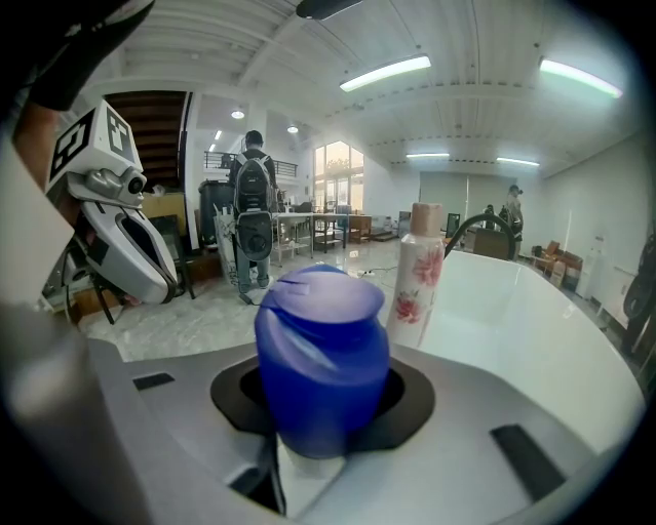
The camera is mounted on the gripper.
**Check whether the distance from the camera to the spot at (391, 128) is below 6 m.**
yes

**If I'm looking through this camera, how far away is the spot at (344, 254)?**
2.99 m

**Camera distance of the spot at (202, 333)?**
0.94 m

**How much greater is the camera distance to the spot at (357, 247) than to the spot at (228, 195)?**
1.61 m

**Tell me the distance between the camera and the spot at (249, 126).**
1.70 m

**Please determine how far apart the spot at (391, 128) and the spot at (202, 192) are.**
4.03 m

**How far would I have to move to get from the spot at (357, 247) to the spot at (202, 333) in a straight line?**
3.26 m

